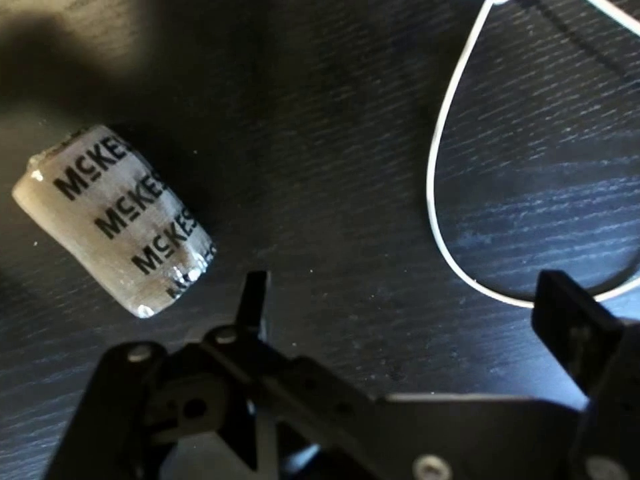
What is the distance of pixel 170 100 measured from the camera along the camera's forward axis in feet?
0.686

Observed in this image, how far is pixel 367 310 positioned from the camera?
261 millimetres

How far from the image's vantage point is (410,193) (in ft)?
0.747

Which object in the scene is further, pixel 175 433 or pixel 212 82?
pixel 212 82

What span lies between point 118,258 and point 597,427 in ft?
0.561

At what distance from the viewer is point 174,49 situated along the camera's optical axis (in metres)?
0.199

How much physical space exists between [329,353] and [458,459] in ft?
0.660

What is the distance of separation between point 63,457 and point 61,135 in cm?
17.9

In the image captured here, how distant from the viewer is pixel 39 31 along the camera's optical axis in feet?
0.647

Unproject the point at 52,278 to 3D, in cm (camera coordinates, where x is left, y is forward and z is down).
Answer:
(13.8, 25.0, 2.0)

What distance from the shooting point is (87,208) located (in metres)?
0.187

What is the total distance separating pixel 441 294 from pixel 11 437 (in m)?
0.274

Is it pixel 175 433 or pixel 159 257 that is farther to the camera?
pixel 159 257

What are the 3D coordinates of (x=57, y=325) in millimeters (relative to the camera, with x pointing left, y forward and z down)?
(143, 264, 47)

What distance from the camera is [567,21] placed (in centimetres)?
19.4

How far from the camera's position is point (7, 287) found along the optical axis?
254 millimetres

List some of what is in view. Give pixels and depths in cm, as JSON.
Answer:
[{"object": "black table", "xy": [337, 199], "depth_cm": 23.1}]

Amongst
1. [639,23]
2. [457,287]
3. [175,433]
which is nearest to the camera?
[175,433]
